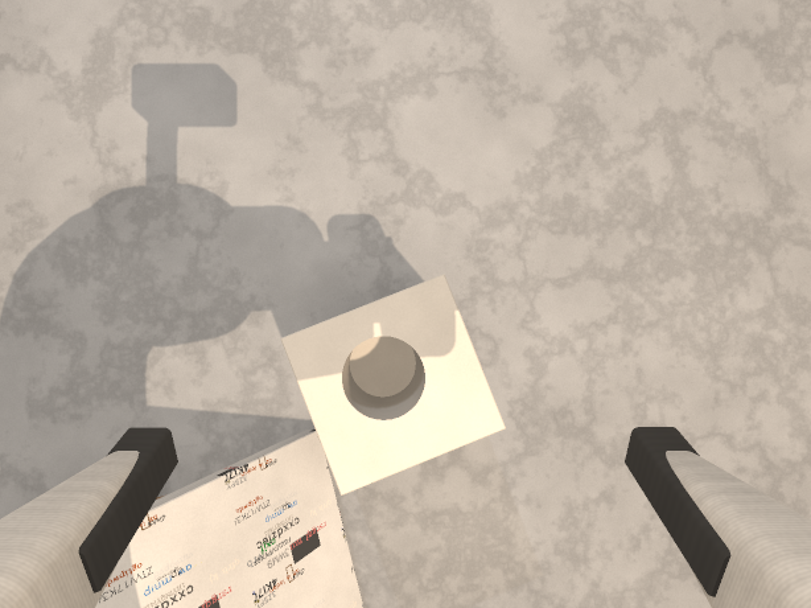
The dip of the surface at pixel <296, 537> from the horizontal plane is 46 degrees.
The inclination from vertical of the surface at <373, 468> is 90 degrees.
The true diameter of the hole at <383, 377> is 1.3 inches.
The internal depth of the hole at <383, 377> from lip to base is 1.9 inches.
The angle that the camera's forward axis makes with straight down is 3 degrees.
